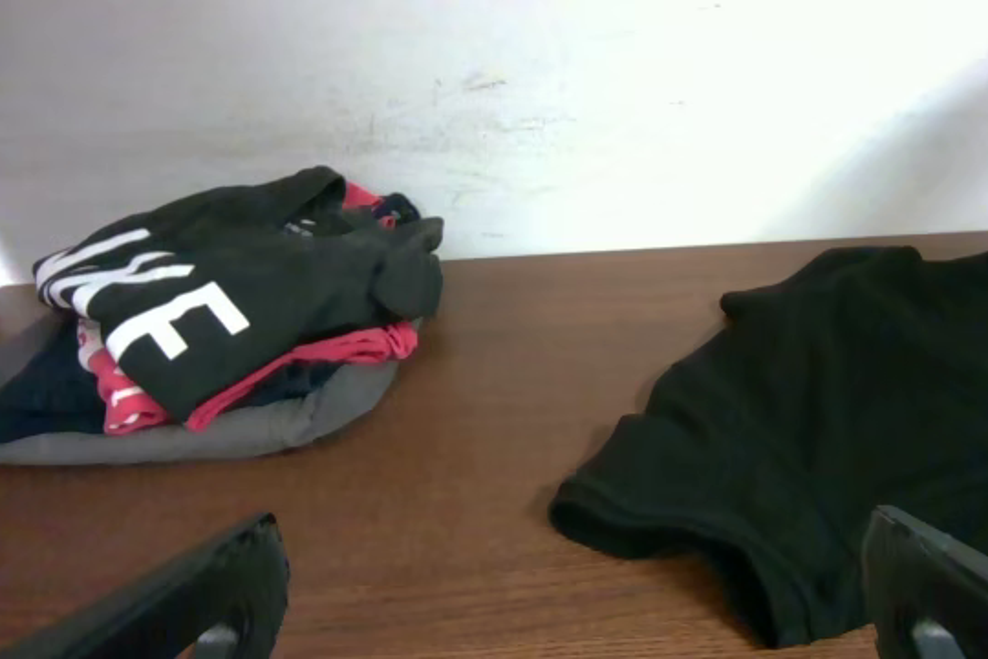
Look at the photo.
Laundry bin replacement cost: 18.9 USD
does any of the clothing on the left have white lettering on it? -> Yes, the dark garment on top has white letters printed on it.
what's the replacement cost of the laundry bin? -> 18.9 USD
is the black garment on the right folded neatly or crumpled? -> It's crumpled, lying loosely on the table.
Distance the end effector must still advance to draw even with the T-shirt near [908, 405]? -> Approximately 24.8 centimetres
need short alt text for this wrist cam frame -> Clothes pile and black garment on brown wooden table
